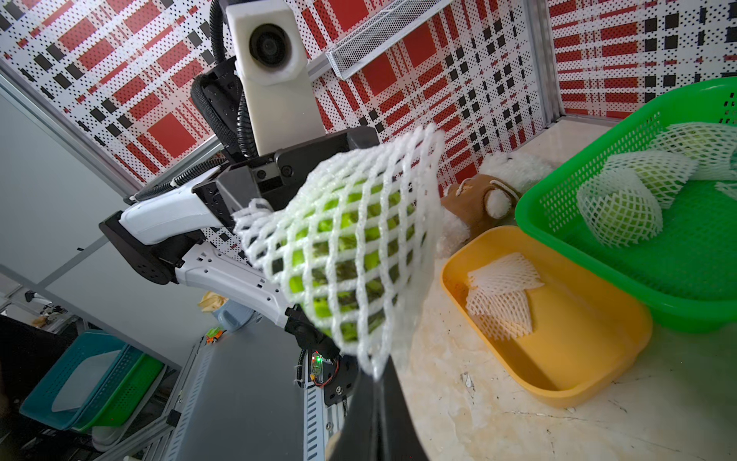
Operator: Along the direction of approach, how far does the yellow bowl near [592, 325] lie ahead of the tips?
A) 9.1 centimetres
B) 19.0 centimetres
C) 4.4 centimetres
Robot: B)
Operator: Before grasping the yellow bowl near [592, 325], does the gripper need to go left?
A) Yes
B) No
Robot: B)
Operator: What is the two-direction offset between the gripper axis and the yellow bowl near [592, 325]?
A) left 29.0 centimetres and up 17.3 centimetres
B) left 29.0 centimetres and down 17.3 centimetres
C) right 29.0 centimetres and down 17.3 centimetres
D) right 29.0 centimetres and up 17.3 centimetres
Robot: C)
